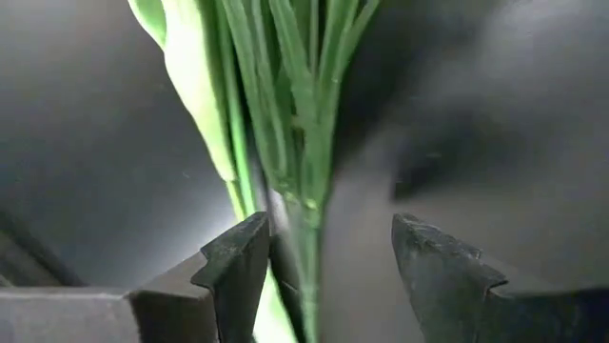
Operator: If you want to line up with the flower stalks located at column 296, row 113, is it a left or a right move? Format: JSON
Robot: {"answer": "left"}
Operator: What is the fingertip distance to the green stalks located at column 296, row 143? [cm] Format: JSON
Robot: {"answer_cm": 3}
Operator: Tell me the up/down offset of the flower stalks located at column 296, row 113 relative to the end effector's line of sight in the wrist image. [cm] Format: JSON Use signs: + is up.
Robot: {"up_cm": 4}
